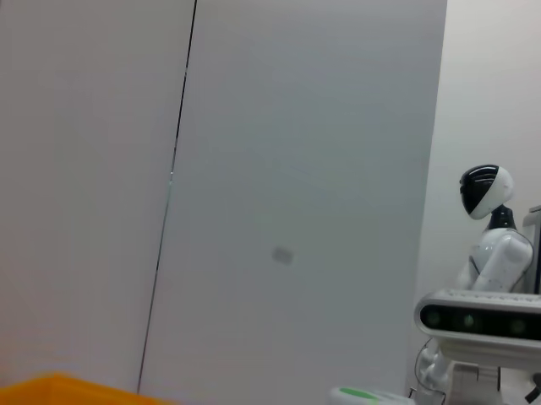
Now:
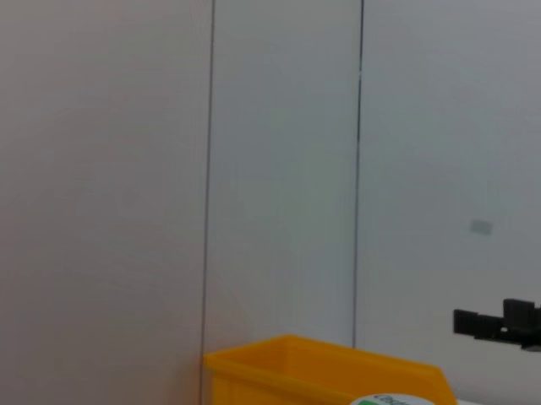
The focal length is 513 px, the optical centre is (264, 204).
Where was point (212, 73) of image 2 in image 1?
out of view
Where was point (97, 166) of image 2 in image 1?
out of view
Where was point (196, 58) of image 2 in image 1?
out of view
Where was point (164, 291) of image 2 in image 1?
out of view
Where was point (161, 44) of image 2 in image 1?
out of view
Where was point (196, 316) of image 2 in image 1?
out of view
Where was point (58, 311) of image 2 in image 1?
out of view
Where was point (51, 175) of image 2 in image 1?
out of view
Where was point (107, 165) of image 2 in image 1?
out of view
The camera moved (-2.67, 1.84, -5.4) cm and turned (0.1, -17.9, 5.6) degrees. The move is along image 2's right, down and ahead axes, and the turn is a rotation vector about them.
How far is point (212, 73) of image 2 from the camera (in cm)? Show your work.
Same point in image 1: out of view, so can't triangulate
Depth by eye ≈ 36.6 cm
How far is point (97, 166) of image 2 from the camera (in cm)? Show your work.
Same point in image 1: out of view, so can't triangulate
Depth by eye ≈ 28.9 cm
